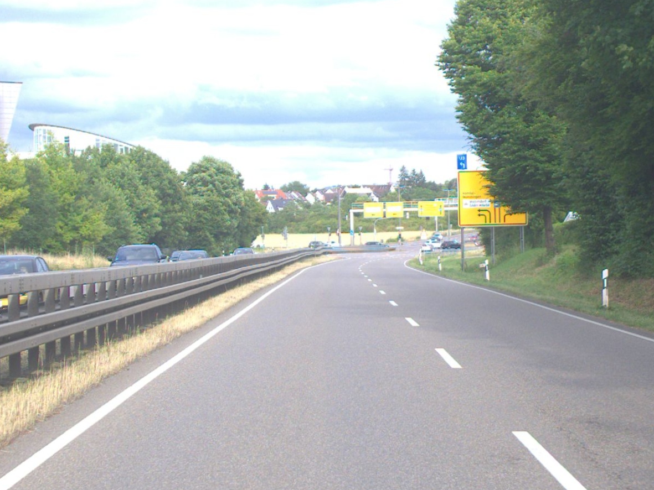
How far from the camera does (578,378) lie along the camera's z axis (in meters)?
21.5

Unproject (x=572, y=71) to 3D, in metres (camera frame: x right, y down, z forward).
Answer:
(7.43, -5.25, 57.62)

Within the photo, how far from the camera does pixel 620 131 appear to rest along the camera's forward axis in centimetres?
5851

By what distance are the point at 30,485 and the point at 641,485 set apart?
3.87m

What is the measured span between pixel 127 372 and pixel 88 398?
3.44m

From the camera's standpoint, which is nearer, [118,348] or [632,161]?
[118,348]

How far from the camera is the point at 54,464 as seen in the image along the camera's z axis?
1308 cm

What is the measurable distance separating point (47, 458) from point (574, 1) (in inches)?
1447

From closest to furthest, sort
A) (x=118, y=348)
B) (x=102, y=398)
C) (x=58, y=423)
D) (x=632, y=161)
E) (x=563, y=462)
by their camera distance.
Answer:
(x=563, y=462)
(x=58, y=423)
(x=102, y=398)
(x=118, y=348)
(x=632, y=161)

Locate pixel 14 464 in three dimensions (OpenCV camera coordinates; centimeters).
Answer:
(-217, 152, 1315)

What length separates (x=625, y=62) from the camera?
150 feet

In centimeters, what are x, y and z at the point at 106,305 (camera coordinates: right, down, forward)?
(-302, 82, 2599)

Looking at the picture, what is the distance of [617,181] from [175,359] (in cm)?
4550

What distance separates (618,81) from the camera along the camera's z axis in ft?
161

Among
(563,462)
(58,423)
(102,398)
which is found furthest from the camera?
(102,398)

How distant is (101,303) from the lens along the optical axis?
2605 centimetres

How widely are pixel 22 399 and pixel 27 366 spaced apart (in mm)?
3372

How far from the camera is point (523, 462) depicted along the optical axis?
13.3 metres

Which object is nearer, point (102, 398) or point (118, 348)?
point (102, 398)

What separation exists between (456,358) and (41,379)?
6.51 m

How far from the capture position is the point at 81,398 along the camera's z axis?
710 inches

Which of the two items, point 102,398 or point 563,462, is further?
point 102,398

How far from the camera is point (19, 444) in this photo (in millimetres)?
14204
